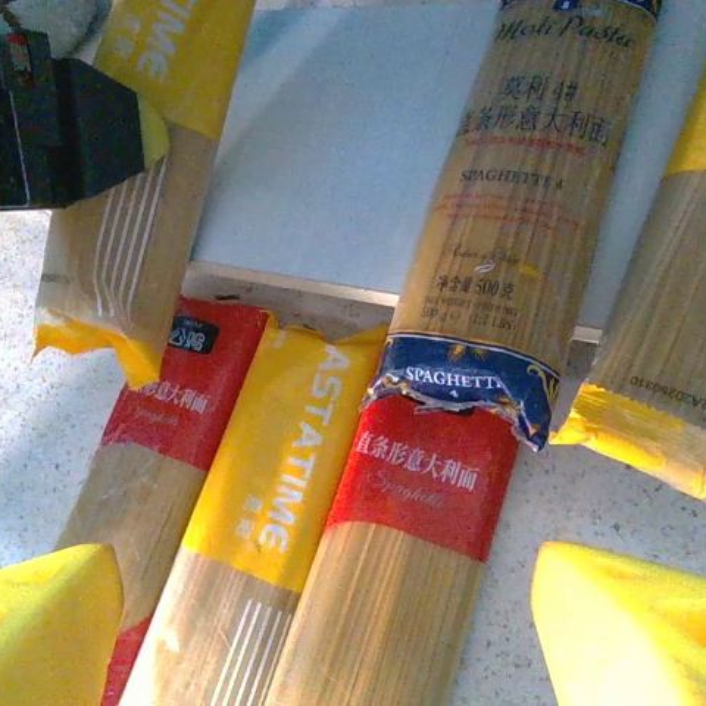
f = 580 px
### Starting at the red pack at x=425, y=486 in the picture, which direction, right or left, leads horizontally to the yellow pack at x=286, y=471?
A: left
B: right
A: left

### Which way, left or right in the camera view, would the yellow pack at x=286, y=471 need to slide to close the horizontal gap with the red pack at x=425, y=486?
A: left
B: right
B: right

